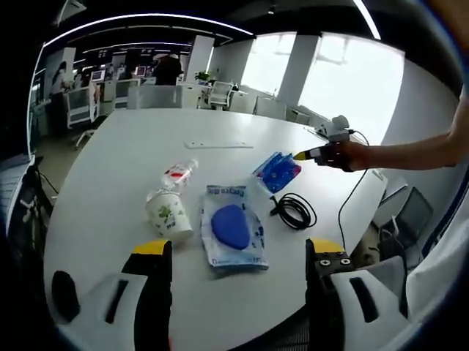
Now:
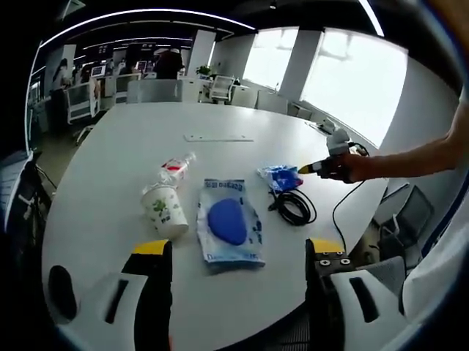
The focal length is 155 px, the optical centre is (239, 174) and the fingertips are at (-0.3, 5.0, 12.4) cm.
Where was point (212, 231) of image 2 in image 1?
[216, 236]
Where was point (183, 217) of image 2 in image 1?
[188, 223]
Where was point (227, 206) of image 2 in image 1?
[230, 212]
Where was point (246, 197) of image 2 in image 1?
[248, 202]
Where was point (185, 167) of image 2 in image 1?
[187, 174]
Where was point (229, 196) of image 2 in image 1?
[232, 202]
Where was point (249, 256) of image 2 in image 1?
[252, 260]
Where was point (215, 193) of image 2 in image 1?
[217, 199]
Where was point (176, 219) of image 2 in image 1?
[181, 225]
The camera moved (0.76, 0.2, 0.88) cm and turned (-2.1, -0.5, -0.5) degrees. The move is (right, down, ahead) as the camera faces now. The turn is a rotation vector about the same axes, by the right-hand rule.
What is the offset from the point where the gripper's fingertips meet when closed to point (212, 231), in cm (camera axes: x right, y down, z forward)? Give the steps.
Match in image 1: (216, 236)
Lens distortion: small
With the camera's turn undone = (216, 236) rotated by (2.1, 0.5, 0.5) degrees = (217, 229)
Disparity in x = 217 - 212 = 5 px, too small to triangulate
Depth by eye: about 27.0 cm
Right of the camera: about -5.0 cm
Down from the camera: about 10.5 cm
From the fingertips = (right, down, depth) - fingertips = (-5.0, 10.5, 27.0) - (-0.3, 5.0, 12.4) = (-4.7, 5.5, 14.6) cm
If I closed now, would that point be between the fingertips? no
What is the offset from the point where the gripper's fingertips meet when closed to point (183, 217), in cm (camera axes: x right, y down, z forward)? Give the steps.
Match in image 1: (188, 223)
Lens distortion: small
With the camera's turn undone = (188, 223) rotated by (2.1, 0.5, 0.5) degrees = (190, 216)
Disparity in x = 190 - 183 = 7 px, too small to triangulate
Depth by eye: about 23.9 cm
Right of the camera: about -9.2 cm
Down from the camera: about 7.1 cm
From the fingertips = (right, down, depth) - fingertips = (-9.2, 7.1, 23.9) - (-0.3, 5.0, 12.4) = (-8.9, 2.1, 11.5) cm
If I closed now, would that point be between the fingertips? no
